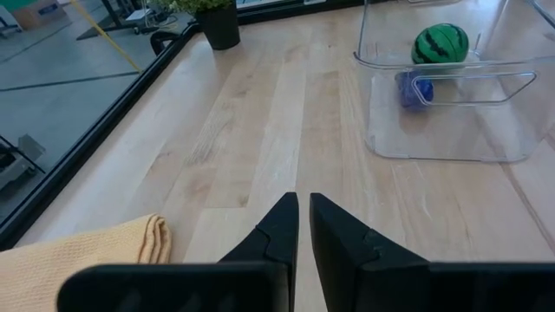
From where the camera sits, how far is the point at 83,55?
12.426 ft

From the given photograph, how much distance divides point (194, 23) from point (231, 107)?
0.398m

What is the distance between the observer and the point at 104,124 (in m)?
0.432

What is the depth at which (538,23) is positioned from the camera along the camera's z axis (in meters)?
0.264

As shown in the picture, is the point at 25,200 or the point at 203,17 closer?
the point at 25,200

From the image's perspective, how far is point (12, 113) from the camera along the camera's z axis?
2819 mm

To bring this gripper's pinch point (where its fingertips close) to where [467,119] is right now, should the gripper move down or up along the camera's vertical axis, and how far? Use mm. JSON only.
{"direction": "up", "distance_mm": 52}

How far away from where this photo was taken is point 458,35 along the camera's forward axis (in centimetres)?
33.3

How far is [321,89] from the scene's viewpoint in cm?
40.5

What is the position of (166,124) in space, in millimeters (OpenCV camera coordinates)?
(-171, -51, 420)

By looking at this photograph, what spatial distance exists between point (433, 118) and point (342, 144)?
10.3 cm

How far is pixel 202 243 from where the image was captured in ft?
0.839

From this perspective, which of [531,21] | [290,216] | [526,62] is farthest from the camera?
[531,21]

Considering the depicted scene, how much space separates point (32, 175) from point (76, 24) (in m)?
4.525

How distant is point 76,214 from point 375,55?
1.485 feet

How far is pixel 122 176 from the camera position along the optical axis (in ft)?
1.150

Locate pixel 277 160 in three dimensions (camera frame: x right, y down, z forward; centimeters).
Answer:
(-0.2, 0.2, 31.6)

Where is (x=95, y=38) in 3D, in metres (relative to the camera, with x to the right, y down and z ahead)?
(-2.807, -1.832, 4.234)

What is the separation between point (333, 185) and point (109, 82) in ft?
10.920

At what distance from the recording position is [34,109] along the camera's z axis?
280.4 cm

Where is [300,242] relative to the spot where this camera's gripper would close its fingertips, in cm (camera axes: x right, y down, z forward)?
(0.7, 5.2, 12.9)

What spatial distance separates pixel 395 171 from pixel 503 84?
111 millimetres

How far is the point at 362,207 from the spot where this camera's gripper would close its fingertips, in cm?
15.9

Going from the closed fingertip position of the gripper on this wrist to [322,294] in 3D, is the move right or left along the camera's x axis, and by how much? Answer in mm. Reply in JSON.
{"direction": "right", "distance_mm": 21}

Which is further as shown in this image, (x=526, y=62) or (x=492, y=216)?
(x=492, y=216)

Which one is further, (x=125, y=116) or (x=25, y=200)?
(x=125, y=116)

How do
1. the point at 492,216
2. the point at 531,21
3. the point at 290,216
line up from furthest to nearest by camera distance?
the point at 531,21, the point at 492,216, the point at 290,216
